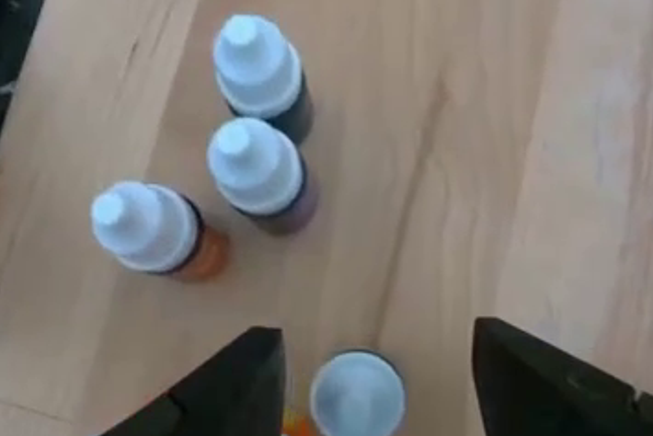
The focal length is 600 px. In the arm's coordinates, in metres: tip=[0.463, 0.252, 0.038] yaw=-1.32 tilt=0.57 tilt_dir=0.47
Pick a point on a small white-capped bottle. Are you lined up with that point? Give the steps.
Small white-capped bottle: pixel (149, 227)
Where the gripper would land: (387, 346)
Gap right in the image ≈ -0.042 m
Gap up in the image ≈ 0.020 m
Image right, in the arm's axes = (cos(yaw), sin(yaw)) = (cos(-1.32), sin(-1.32)) = (0.248, -0.969)
Image up, in the arm's axes = (-sin(yaw), cos(yaw)) = (0.969, 0.248)
Move = gap right × image right + gap up × image up = -0.042 × (0.248, -0.969) + 0.020 × (0.969, 0.248) = (0.009, 0.046) m
Target = tip + move = (0.463, 0.252) + (0.009, 0.046) = (0.472, 0.298) m
Length of the move = √(0.009² + 0.046²) = 0.047 m
Lined up (within 0.02 m)? 0.047 ≥ 0.02, so no
